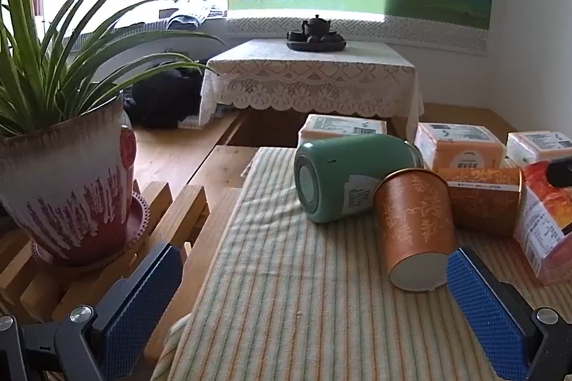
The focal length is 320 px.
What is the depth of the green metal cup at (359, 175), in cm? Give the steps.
Real size ≈ 7.4 cm
Edges: (354, 135), (364, 212)
Size in pixels = √((364 - 354)² + (212 - 135)²) = 78 px
Depth = focal length · real size / size in pixels = 320 · 7.4 / 78 = 30.4 cm
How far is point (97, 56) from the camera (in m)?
0.21
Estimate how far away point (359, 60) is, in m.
1.07
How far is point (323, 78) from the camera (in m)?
1.06
